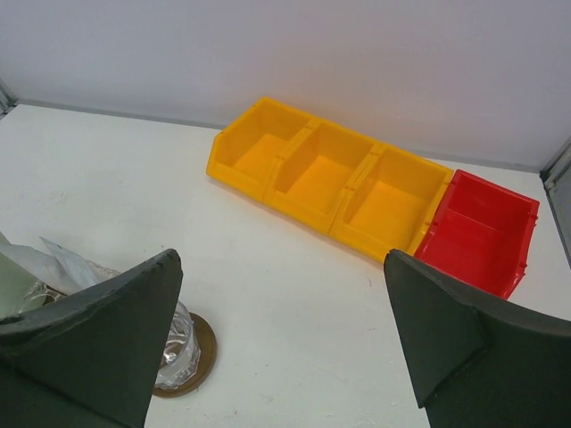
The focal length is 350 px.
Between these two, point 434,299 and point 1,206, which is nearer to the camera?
point 434,299

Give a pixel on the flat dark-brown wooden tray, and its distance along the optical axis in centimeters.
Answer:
[205, 348], 42.2 centimeters

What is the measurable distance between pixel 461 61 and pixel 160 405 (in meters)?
0.647

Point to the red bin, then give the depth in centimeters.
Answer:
(464,254), 53.0 centimeters

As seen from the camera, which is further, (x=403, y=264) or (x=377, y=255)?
(x=377, y=255)

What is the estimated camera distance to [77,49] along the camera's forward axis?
26.45 inches

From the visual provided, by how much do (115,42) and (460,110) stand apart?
0.642 meters

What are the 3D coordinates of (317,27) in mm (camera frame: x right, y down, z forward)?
(48, -301, 547)

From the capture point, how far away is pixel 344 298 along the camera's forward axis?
0.487 m

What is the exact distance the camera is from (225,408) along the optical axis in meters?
0.403

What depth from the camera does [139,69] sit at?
0.679 metres

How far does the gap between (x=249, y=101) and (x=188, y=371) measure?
0.500 metres

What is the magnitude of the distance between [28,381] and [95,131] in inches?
30.48

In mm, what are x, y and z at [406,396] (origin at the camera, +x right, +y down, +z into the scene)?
(143, 214, 410)

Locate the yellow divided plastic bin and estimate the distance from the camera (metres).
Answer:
(303,214), 0.537 metres

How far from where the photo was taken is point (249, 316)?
0.471 meters

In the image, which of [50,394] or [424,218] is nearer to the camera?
[50,394]

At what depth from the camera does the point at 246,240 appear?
549 mm

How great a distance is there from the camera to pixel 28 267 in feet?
1.129

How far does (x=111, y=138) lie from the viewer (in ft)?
2.310
